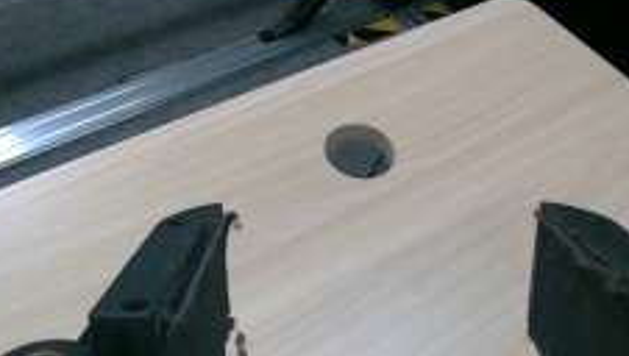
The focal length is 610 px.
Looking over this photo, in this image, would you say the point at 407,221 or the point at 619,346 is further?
the point at 407,221

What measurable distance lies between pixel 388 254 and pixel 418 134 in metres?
0.106

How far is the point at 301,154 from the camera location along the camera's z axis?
0.412 meters

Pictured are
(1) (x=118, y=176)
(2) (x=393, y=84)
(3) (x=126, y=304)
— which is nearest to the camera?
(3) (x=126, y=304)

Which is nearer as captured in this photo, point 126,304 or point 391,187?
point 126,304

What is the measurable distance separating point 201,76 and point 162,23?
201 millimetres

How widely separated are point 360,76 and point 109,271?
0.234 metres

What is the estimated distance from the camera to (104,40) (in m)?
1.372

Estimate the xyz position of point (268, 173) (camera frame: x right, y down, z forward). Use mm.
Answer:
(-30, -2, 399)

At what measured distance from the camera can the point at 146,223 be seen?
0.366m

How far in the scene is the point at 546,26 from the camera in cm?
53.0

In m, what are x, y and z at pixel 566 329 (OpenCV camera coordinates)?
(0.038, 0.023, 0.089)

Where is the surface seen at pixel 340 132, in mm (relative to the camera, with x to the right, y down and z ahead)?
(19, -32, 434)

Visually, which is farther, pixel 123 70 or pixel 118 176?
pixel 123 70

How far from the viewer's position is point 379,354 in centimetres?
33.0

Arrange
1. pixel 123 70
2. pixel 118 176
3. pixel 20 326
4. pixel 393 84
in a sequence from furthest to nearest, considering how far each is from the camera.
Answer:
1. pixel 123 70
2. pixel 393 84
3. pixel 118 176
4. pixel 20 326

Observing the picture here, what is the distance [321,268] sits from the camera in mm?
360

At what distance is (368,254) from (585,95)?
0.801ft

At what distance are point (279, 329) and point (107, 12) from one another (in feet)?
4.181

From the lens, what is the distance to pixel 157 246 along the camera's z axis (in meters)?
0.085

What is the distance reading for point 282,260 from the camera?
360 mm

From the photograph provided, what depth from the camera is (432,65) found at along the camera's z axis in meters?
0.483

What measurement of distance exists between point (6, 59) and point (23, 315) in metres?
1.143
